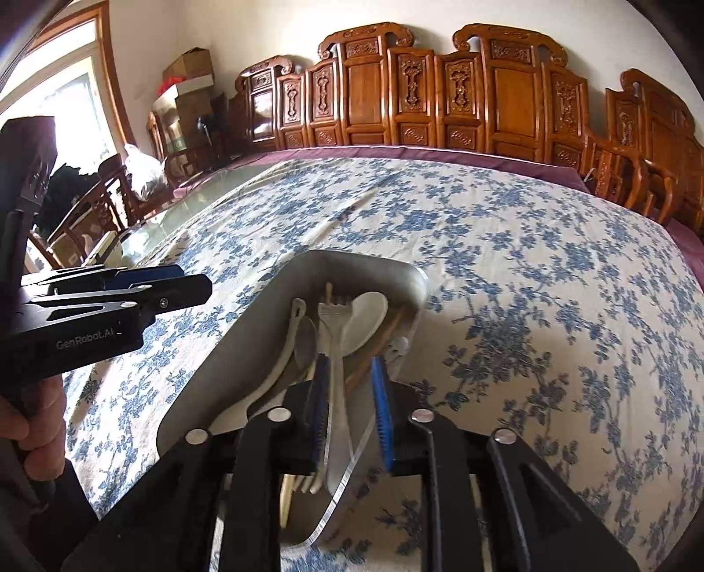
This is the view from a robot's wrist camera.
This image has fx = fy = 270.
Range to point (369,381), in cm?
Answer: 19.7cm
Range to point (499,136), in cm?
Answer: 86.6cm
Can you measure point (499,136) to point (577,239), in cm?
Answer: 88.4cm
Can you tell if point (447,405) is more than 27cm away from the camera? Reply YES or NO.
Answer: NO
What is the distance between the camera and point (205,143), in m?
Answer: 1.384m
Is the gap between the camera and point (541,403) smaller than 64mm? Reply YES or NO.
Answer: NO
